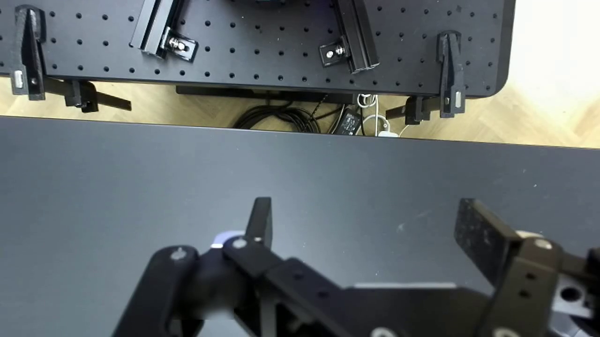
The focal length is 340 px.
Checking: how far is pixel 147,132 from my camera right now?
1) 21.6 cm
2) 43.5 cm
2)
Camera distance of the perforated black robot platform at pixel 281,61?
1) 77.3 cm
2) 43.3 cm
2)
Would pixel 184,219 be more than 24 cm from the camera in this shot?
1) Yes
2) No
1)
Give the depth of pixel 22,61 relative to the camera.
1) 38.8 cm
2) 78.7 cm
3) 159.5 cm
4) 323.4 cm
1)
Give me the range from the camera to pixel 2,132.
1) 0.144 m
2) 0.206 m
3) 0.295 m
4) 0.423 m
4)
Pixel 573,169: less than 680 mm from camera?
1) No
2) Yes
2)
